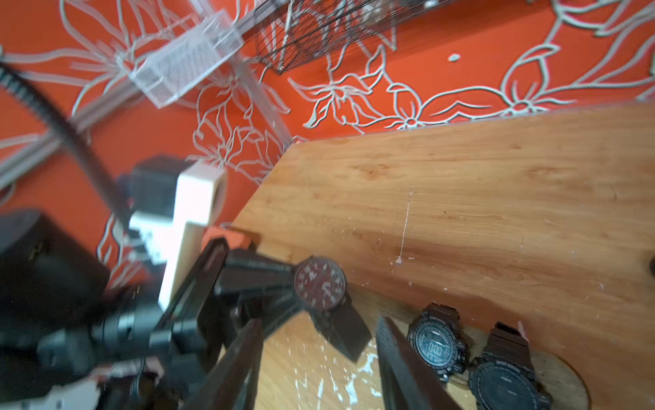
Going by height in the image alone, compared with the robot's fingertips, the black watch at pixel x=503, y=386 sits lower.
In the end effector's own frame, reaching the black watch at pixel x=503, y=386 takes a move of 5.9 inches right, 4.9 inches down and 1.7 inches forward.
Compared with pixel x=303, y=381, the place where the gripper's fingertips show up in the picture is higher.
